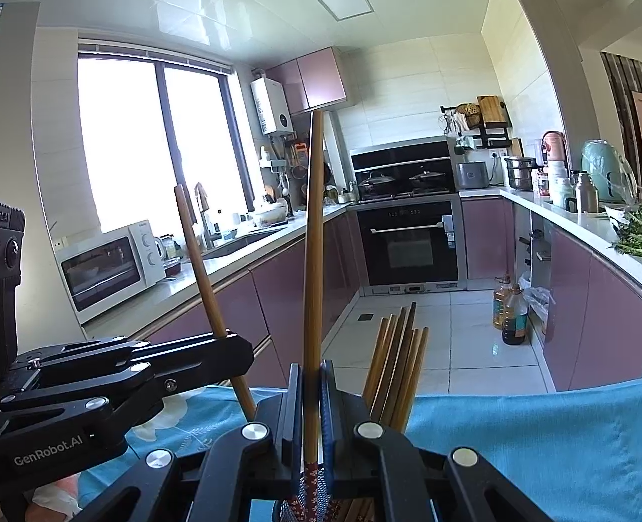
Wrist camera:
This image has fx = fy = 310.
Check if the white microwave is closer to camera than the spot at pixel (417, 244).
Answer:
yes
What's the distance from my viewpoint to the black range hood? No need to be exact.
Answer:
Estimated at 8 feet.
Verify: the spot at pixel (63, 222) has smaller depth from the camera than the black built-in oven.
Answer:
yes
